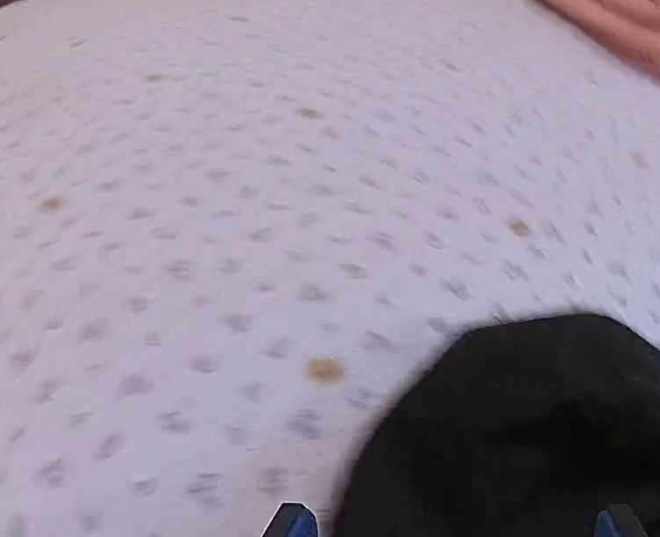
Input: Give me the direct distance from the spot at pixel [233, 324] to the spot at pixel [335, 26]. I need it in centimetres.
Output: That's roughly 52.0 cm.
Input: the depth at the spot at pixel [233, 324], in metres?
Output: Around 0.309 m.
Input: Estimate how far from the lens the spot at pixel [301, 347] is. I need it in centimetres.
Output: The camera is 29.9 cm from the spot at pixel [301, 347].
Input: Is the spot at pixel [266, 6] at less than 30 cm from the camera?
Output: No
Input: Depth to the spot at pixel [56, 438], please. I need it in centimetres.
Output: It's about 25.1 cm away.
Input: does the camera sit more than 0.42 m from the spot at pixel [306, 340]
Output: No
